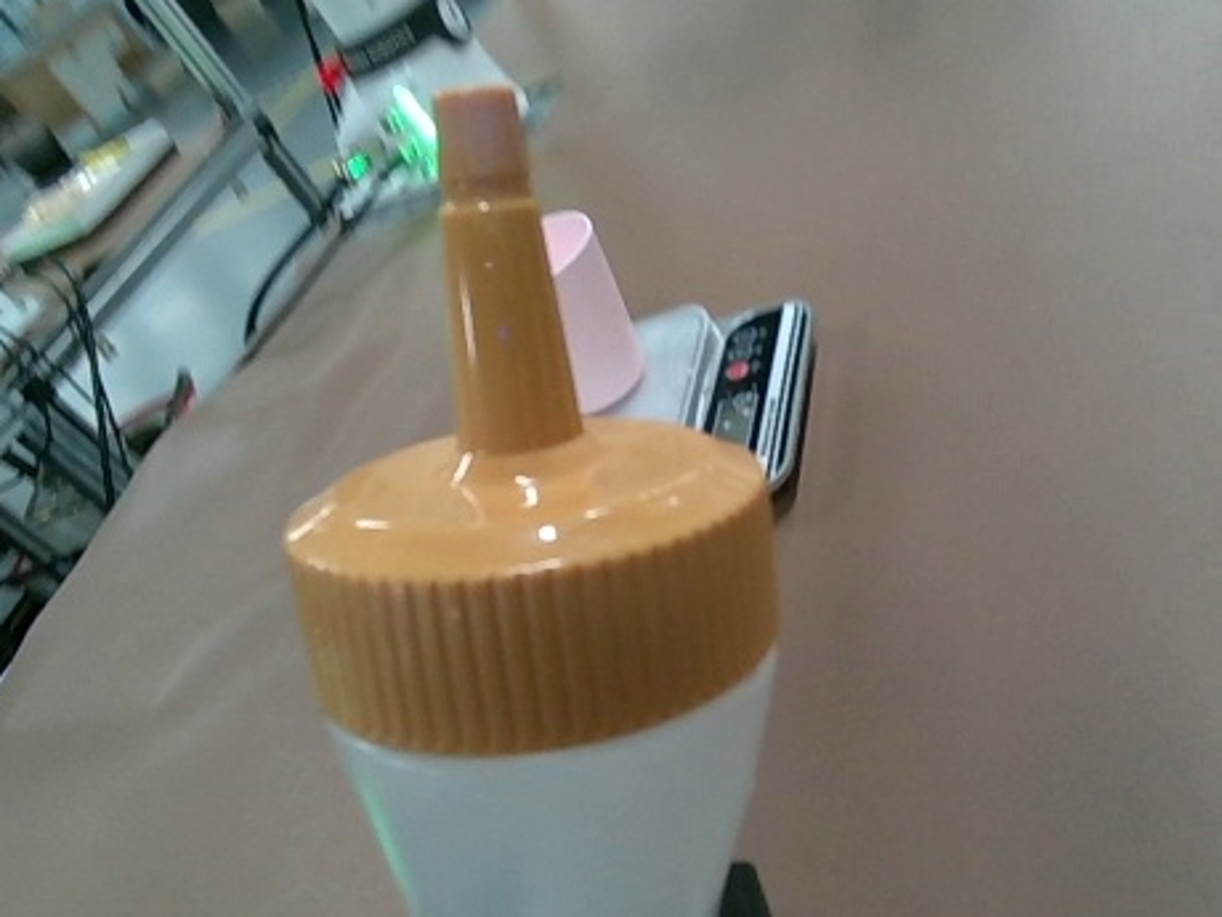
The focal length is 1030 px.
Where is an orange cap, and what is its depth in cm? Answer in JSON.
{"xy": [540, 580], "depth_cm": 9.0}
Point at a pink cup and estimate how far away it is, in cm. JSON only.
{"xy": [604, 346], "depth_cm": 51.8}
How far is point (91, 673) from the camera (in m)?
0.697
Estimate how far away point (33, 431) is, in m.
1.532
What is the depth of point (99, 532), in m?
0.859
